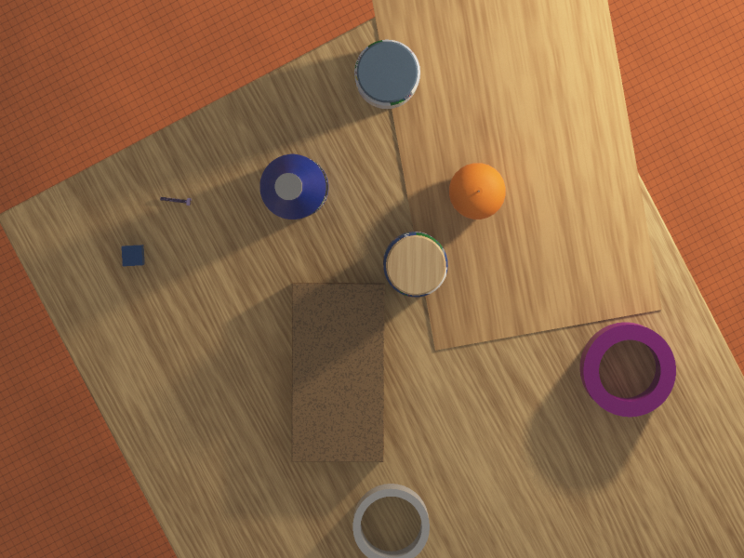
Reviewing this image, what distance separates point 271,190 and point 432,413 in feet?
1.32

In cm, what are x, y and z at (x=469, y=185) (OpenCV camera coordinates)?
(11.8, -11.4, 259.5)

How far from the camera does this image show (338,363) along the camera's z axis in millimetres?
2635

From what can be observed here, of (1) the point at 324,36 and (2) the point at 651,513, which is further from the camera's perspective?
(1) the point at 324,36

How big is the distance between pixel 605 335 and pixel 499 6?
42.8 cm

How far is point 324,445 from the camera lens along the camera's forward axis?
8.659ft

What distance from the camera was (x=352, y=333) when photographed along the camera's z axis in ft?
8.64

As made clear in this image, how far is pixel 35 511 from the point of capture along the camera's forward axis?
3.40 meters

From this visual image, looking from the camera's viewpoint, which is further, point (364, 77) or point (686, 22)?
point (686, 22)

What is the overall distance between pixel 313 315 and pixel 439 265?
179 millimetres

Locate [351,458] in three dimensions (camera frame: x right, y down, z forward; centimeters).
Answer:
(-2.6, 22.2, 264.0)

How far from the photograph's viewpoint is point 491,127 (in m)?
2.65

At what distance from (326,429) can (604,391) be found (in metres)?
0.34

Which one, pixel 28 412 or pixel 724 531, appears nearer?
pixel 724 531

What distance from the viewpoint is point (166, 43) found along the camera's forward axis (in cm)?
336.8

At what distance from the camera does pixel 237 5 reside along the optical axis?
11.041ft

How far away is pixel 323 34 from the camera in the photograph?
11.046 ft
